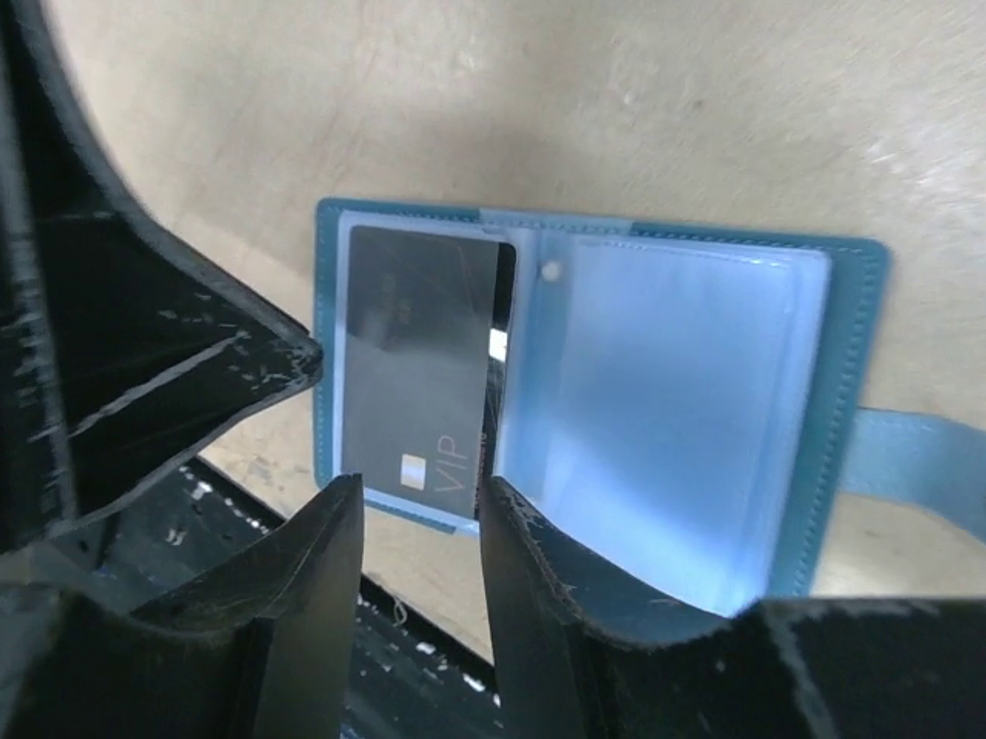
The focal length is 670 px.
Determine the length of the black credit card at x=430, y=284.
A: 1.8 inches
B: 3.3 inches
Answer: B
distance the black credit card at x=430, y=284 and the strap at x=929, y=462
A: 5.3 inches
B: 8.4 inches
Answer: A
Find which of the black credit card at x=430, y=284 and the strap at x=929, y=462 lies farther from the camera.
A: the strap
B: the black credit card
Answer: B
